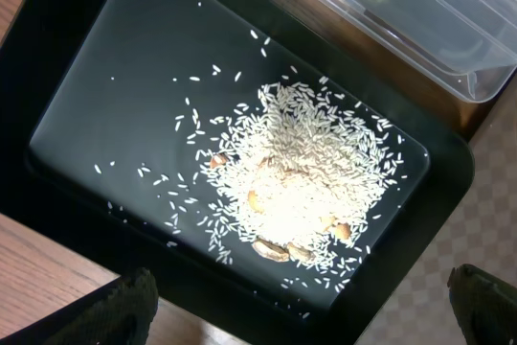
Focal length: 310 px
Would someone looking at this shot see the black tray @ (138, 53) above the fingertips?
yes
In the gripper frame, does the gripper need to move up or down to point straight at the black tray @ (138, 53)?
up
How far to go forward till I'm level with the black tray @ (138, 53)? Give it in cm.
about 14.7 cm
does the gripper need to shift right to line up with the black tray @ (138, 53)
no
